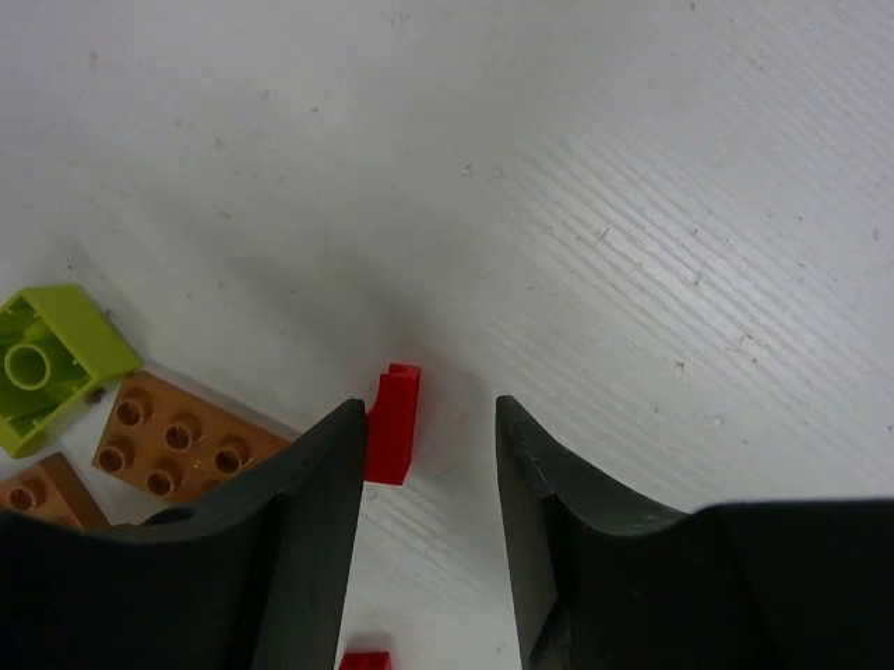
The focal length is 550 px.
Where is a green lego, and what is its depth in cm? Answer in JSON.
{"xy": [60, 349], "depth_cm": 15.5}
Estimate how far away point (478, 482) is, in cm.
17.0
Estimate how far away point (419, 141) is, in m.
0.155
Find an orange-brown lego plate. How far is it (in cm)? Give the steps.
Position in the image: (169, 443)
Opposite edges: (164, 499), (210, 403)
Apparent span = sqrt((210 - 164)^2 + (499 - 403)^2) = 106 px
Actual span ≈ 3.1 cm
Depth = focal length * actual span / apparent span = 550 * 3.1 / 106 = 16.1 cm
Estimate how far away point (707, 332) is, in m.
0.159
